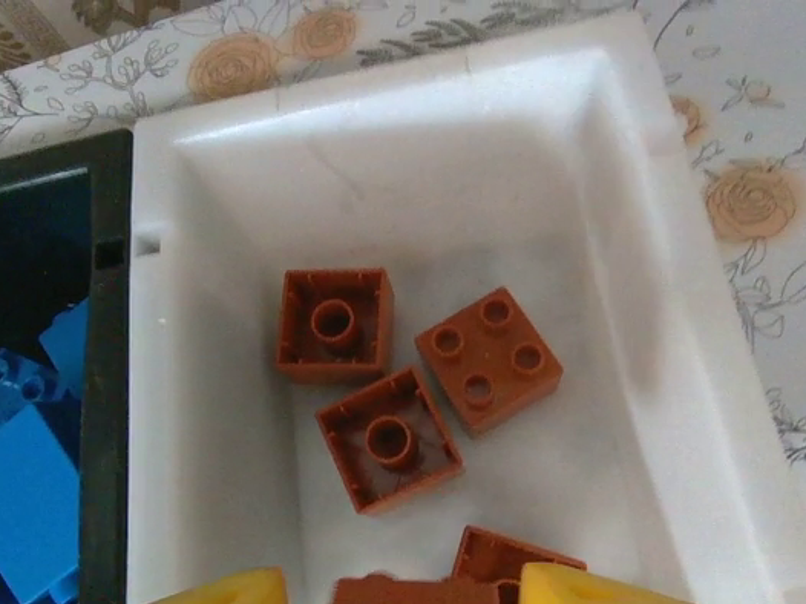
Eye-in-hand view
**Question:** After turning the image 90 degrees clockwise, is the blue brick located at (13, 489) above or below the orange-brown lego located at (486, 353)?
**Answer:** above

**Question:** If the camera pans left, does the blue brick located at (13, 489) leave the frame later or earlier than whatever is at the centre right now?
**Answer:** later

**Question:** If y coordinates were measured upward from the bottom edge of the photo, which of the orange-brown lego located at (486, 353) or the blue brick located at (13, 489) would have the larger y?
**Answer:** the orange-brown lego

